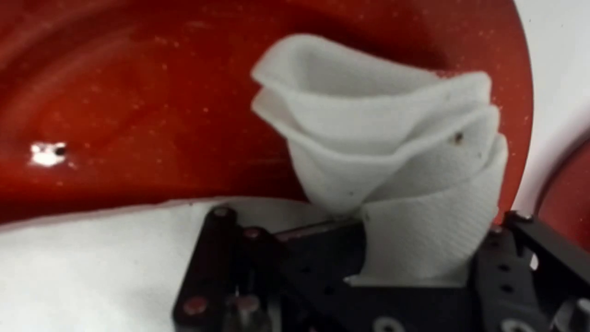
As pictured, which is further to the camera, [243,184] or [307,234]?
[243,184]

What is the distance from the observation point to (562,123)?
18.4cm

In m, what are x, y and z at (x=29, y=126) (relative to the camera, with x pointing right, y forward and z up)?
(-0.085, 0.108, 0.013)

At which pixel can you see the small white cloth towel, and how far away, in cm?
[428, 230], 11.3 cm

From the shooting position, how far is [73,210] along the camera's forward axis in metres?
0.127

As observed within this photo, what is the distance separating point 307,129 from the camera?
0.402ft

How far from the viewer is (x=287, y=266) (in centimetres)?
9.6

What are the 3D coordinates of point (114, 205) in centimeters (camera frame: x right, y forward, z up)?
(-7.1, 13.1, -1.5)

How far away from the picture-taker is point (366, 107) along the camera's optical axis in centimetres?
11.5

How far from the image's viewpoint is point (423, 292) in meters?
0.091

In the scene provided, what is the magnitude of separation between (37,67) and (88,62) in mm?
14

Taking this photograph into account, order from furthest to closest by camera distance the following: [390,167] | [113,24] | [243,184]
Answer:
[243,184] → [390,167] → [113,24]

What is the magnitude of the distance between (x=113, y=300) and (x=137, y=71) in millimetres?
94

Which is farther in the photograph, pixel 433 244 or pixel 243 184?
pixel 243 184

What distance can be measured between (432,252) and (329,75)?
0.070 metres

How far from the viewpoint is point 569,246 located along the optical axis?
0.111 meters

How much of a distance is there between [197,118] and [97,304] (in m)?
0.088

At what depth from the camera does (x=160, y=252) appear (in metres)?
0.138
